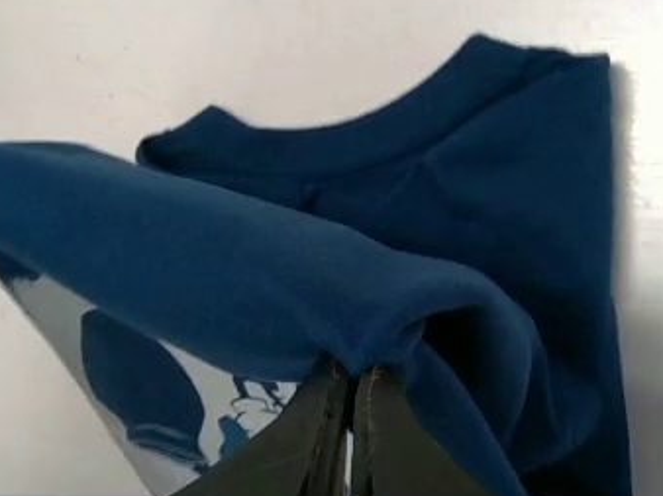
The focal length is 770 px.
**Question:** which is deeper the point at [526, 248] or the point at [301, 328]
Answer in a sentence.
**Answer:** Comparing how far the point at [526, 248] and the point at [301, 328] are from the camera, the farther is the point at [526, 248].

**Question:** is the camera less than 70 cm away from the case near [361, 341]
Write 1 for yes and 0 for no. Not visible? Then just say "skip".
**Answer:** skip

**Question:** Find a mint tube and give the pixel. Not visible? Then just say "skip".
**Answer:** skip

**Question:** How far would I have to move to get from the point at [101, 261] to the point at [638, 51] in a straight line? Measure in centimetres. Answer in a sentence.
**Answer:** The vector from the point at [101, 261] to the point at [638, 51] has a length of 20.3 cm.

**Question:** Find the shirt and give the pixel. Not visible? Then just say "skip".
**Answer:** [509, 175]

